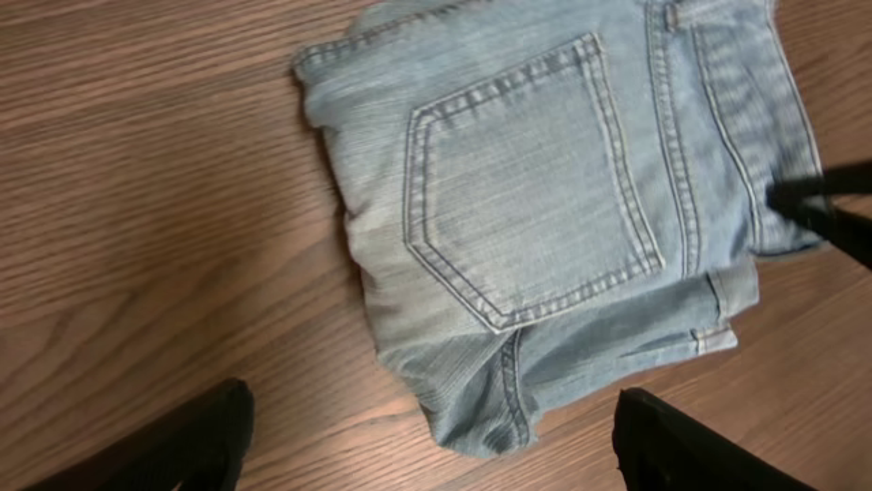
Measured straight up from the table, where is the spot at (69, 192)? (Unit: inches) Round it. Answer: 0 inches
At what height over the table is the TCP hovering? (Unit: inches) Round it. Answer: 7 inches
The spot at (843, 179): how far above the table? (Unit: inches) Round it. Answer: 4 inches
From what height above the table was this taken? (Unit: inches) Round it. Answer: 10 inches
